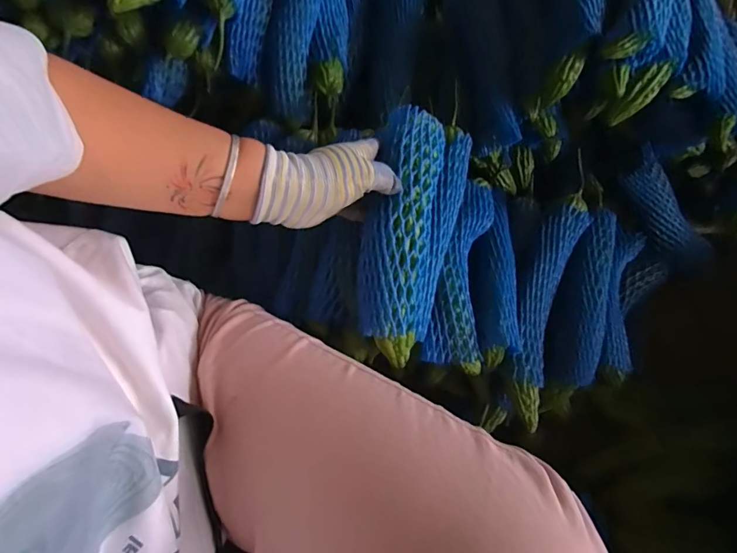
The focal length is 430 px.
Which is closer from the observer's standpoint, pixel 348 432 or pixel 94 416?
pixel 94 416

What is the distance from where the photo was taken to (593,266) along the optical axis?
0.55m

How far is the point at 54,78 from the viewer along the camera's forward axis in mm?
260

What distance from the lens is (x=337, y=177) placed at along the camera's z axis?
34.2cm

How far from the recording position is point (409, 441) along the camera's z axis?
0.26 metres

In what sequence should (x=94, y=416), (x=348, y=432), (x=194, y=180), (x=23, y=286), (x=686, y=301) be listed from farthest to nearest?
(x=686, y=301) → (x=194, y=180) → (x=348, y=432) → (x=94, y=416) → (x=23, y=286)

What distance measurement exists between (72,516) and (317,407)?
0.14 metres

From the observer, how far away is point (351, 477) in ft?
0.83

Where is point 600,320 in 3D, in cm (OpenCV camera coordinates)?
(29.0, 5.5, 53.9)

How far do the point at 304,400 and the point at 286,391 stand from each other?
1.7cm

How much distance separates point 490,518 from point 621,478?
0.47 meters

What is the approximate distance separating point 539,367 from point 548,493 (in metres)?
0.31

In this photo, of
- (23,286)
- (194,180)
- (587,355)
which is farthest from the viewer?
(587,355)

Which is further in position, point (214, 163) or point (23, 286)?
point (214, 163)

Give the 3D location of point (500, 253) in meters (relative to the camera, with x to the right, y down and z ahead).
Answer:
(0.164, -0.029, 0.535)

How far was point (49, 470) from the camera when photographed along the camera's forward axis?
17.1cm

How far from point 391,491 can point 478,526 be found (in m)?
0.05

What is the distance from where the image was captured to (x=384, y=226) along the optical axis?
40.5 cm

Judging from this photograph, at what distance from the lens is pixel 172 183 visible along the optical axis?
0.981 feet

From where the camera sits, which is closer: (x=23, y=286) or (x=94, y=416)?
(x=23, y=286)

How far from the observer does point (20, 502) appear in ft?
0.52

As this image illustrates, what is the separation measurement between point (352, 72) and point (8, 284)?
0.52 metres

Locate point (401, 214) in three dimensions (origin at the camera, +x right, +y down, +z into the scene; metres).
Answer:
(0.031, -0.058, 0.402)
